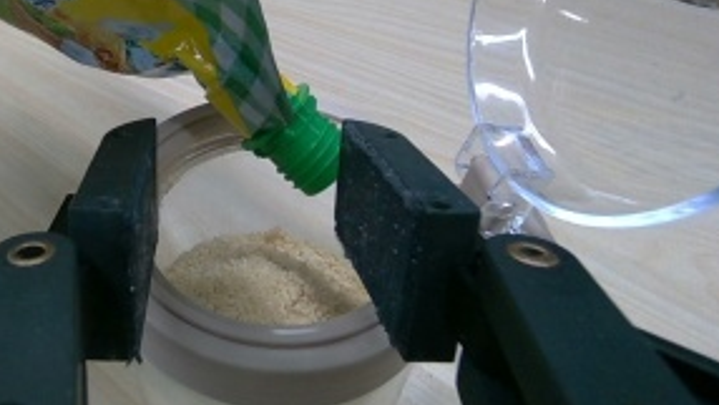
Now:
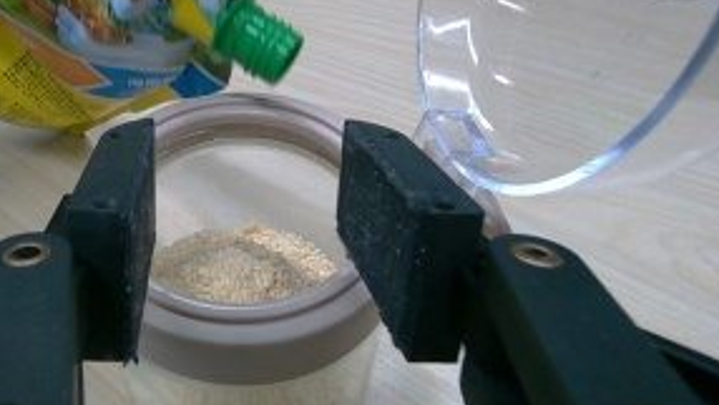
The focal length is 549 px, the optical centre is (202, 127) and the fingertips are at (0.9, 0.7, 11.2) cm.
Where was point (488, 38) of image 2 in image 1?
[547, 51]
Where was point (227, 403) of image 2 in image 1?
out of view
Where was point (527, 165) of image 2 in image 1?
[594, 192]
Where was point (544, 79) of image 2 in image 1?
[612, 98]
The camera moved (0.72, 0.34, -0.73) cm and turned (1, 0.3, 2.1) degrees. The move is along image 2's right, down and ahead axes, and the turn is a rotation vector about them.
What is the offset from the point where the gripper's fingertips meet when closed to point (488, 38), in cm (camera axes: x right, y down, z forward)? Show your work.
Same point in image 1: (547, 51)
Lens distortion: small
Corrected for the turn = (547, 51) rotated by (-1, -0.3, -2.1) degrees = (539, 49)
Shift in x = 539 − 488 = 51 px
Pixels from centre = 539 − 202 = 337 px
Depth = (focal length × move right − pixels from centre × move ahead) ÷ shift = (549 × 0.72 − 337 × (-0.73)) ÷ 51 = (395.28 − (-246.01)) ÷ 51 = 641.29 ÷ 51 = 12.6 cm
Right of the camera = (x − centre x) × depth ÷ focal length = (488 − 202) × 12.6 ÷ 549 = 6.6 cm
Down from the camera = (y − centre y) × depth ÷ focal length = (38 − 127) × 12.6 ÷ 549 = -2.0 cm
From the fingertips = (right, down, depth) − fingertips = (6.6, -2.0, 12.6) − (0.9, 0.7, 11.2) = (5.7, -2.7, 1.4) cm
Between the fingers? no
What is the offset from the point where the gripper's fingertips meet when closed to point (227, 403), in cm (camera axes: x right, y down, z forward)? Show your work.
Same point in image 1: out of view, so can't triangulate
Depth by eye ≈ 11.9 cm
Right of the camera = (x − centre x) × depth ÷ focal length = (227 − 202) × 11.9 ÷ 549 = 0.5 cm
Down from the camera = (y − centre y) × depth ÷ focal length = (403 − 127) × 11.9 ÷ 549 = 6.0 cm
From the fingertips = (right, down, depth) − fingertips = (0.5, 6.0, 11.9) − (0.9, 0.7, 11.2) = (-0.4, 5.3, 0.7) cm
Between the fingers? no
